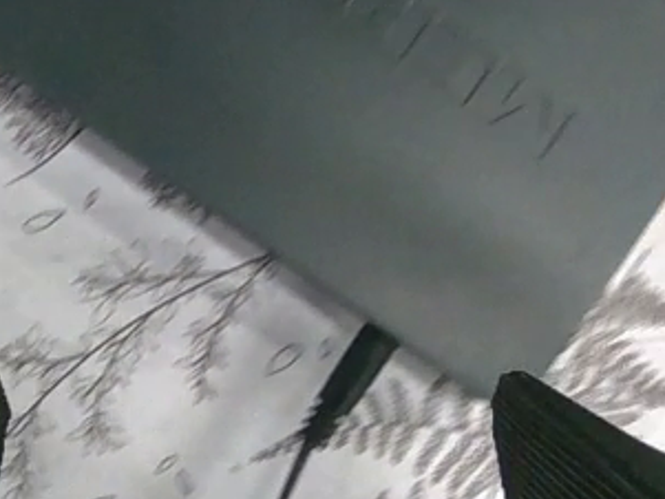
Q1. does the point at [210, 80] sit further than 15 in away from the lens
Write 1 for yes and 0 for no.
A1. 0

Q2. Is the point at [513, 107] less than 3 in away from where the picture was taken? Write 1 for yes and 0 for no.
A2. 0

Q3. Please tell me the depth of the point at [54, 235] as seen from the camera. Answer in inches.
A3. 7.9 in.

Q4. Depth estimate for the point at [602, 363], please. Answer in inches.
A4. 8.3 in.

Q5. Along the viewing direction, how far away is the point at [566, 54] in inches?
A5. 7.3 in.

